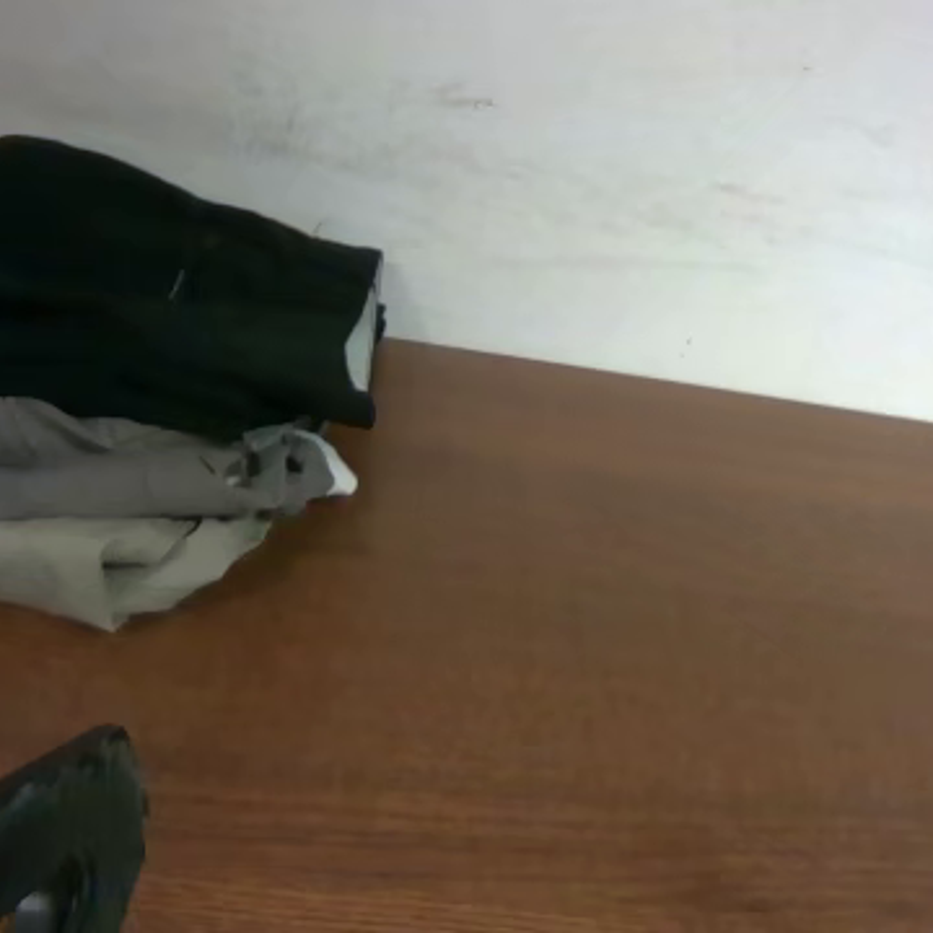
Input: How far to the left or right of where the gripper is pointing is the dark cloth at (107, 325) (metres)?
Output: left: 0.189 metres
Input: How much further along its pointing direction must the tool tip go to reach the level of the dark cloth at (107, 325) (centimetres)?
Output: 27.1 centimetres
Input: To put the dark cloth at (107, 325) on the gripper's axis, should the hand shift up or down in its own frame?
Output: down
